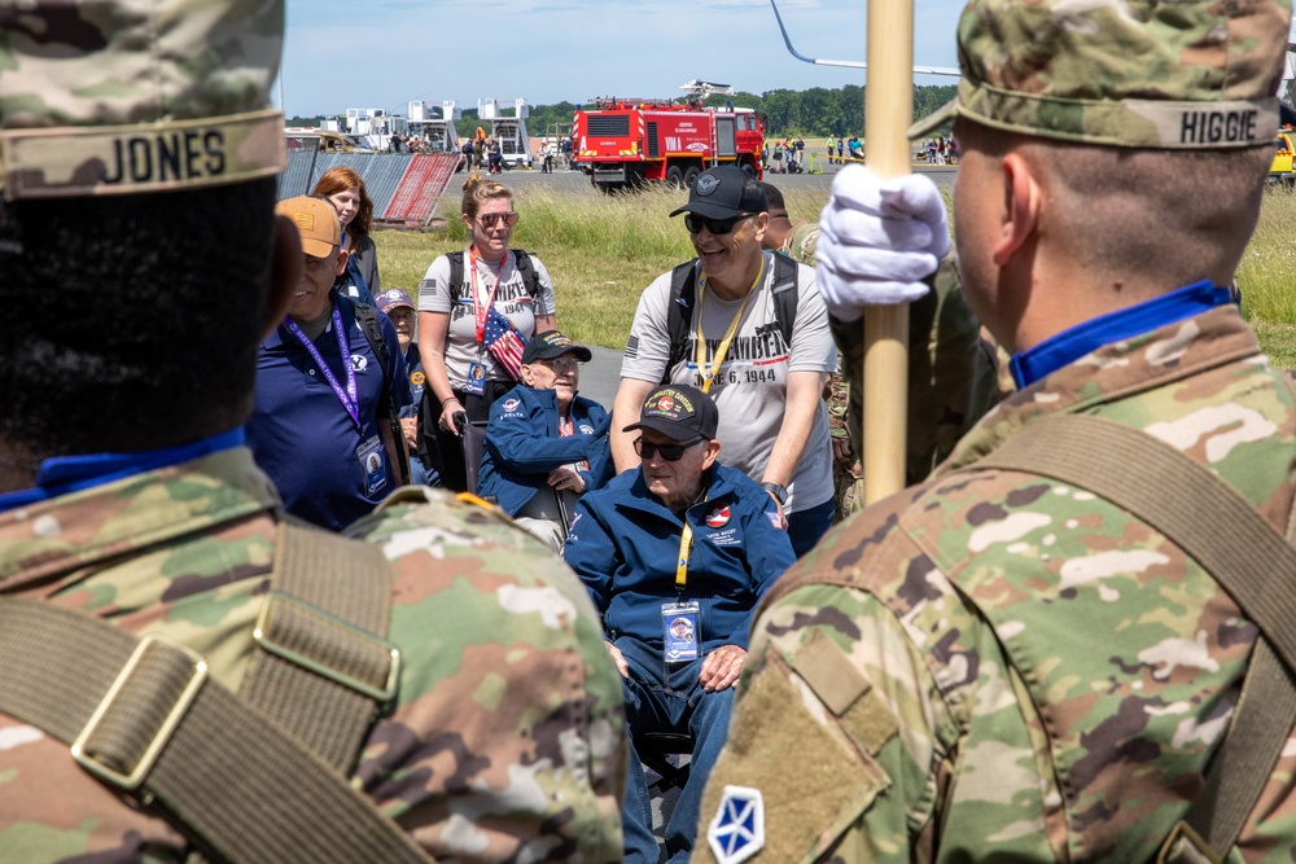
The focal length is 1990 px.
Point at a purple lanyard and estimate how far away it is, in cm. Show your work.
Location: (325, 371)
Edges: (285, 315), (362, 428)
Apparent span = √((362 - 285)² + (428 - 315)²) = 137 px
True span ≈ 31.6 cm
Depth = focal length · true span / apparent span = 1990 · 31.6 / 137 = 459.0 cm
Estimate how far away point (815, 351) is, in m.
4.938
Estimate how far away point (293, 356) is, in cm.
453.8
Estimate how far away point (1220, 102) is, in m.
2.673
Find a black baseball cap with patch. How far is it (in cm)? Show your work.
Location: (678, 413)
Edges: (639, 412), (719, 416)
Apparent span = √((719 - 639)² + (416 - 412)²) = 80 px
True span ≈ 18.8 cm
Depth = focal length · true span / apparent span = 1990 · 18.8 / 80 = 467.6 cm
